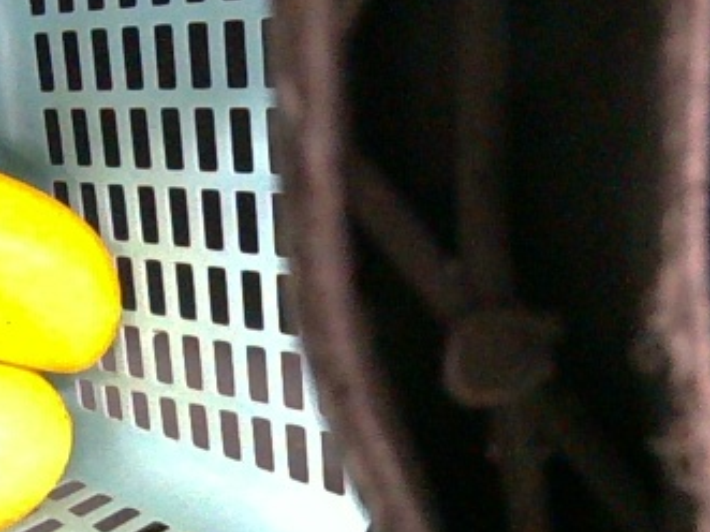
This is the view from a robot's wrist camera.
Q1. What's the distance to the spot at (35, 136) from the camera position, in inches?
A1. 12.3 inches

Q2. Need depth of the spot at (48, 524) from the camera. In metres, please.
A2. 0.294 metres

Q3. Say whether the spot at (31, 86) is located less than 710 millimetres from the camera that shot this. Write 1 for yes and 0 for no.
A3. 1

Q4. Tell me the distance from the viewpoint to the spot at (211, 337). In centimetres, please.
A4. 29.7 centimetres

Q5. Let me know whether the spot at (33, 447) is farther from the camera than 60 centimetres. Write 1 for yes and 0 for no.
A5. 0

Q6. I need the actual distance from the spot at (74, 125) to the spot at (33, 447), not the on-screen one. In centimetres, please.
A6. 11.2 centimetres

